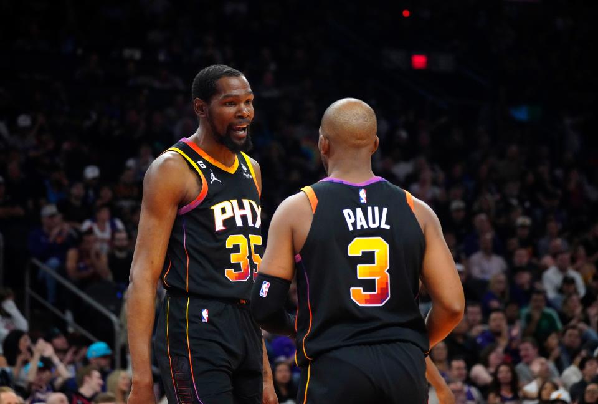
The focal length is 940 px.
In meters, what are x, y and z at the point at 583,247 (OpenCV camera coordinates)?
(4.75, 0.75, 15.68)

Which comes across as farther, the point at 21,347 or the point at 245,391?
the point at 21,347

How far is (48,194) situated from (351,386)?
10235mm

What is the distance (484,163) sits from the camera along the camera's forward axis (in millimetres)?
17609

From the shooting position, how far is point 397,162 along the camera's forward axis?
56.7 feet

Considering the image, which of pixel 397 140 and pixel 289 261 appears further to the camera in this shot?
pixel 397 140

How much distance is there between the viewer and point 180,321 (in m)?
4.48

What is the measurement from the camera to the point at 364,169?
387 centimetres

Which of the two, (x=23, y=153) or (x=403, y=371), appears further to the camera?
(x=23, y=153)

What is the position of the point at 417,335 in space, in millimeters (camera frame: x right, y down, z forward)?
(482, 543, 3832)

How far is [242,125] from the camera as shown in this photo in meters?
4.66

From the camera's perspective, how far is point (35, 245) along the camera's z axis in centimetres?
1225

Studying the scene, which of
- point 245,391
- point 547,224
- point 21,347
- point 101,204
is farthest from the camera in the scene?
point 547,224

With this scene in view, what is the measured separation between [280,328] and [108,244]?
8.74 metres

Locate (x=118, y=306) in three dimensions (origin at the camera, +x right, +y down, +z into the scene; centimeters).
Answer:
(-227, 131, 1180)

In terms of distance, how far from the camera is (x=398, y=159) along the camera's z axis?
1739 centimetres

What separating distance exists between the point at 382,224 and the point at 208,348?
3.83ft

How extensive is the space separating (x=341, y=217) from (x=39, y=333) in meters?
7.84

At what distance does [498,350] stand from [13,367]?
19.2ft

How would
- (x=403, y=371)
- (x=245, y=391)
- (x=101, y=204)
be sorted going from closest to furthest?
(x=403, y=371)
(x=245, y=391)
(x=101, y=204)

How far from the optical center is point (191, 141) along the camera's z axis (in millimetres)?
4758

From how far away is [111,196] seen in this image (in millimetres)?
13227

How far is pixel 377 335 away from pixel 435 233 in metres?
0.49
